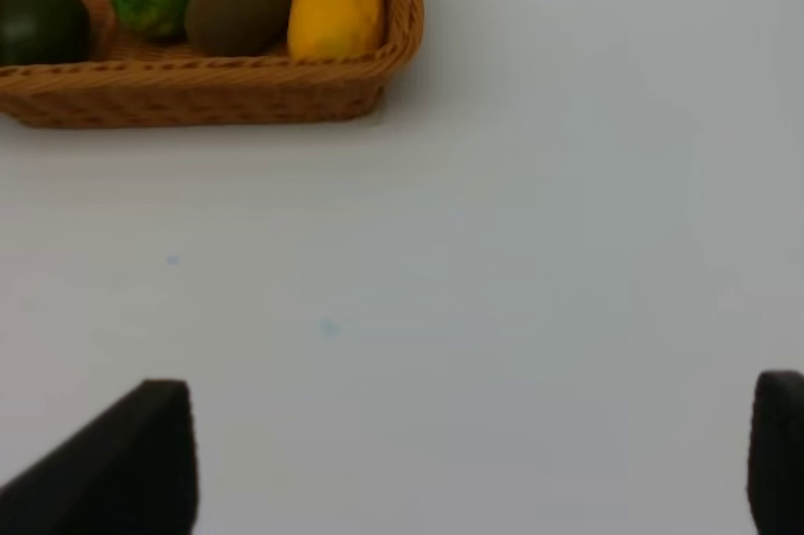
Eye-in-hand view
1. does the light orange-tan basket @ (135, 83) fall within 20 cm of gripper tips
Reply YES or NO.
NO
